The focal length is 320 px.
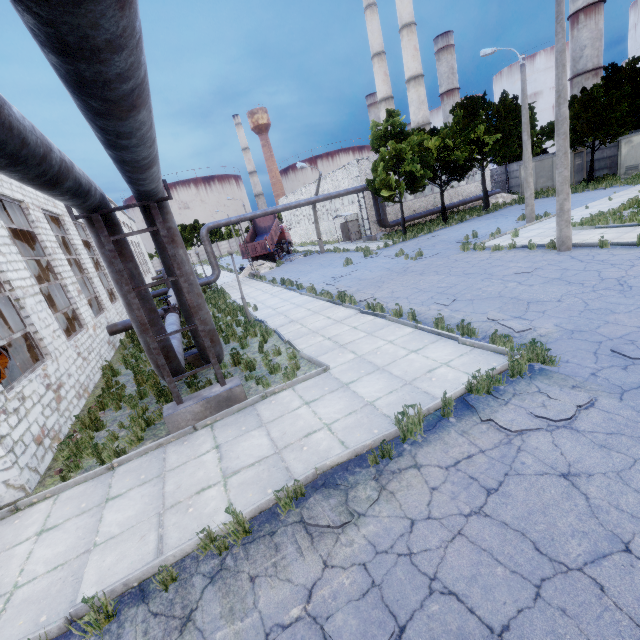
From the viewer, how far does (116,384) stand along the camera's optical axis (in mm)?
11102

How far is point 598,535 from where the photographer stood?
10.8ft

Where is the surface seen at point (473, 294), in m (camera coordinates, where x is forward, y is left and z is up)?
(10.75, -5.16, 0.86)

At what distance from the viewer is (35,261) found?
1295cm

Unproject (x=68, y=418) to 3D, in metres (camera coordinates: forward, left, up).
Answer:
(9.01, 7.08, -2.77)

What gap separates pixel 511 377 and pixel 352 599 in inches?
182

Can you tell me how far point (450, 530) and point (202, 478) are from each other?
405 centimetres

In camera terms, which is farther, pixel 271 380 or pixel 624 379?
pixel 271 380

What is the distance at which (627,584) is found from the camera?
9.42ft

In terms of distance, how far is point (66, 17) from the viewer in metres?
1.42

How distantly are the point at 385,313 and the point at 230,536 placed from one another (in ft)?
27.2

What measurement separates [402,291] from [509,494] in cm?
986

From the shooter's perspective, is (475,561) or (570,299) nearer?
(475,561)

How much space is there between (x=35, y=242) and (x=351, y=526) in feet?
49.3

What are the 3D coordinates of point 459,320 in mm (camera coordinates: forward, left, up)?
(9078, -3957, -14)

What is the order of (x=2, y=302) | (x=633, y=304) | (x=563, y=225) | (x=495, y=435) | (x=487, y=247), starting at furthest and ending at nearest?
(x=487, y=247)
(x=563, y=225)
(x=2, y=302)
(x=633, y=304)
(x=495, y=435)

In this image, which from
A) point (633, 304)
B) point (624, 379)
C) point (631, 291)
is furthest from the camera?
point (631, 291)

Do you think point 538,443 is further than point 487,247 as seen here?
No

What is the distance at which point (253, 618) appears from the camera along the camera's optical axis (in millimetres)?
3369

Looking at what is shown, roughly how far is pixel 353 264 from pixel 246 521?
1897cm

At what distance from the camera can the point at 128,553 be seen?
445cm

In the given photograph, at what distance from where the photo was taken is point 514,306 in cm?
891

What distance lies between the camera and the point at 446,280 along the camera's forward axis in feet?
42.8
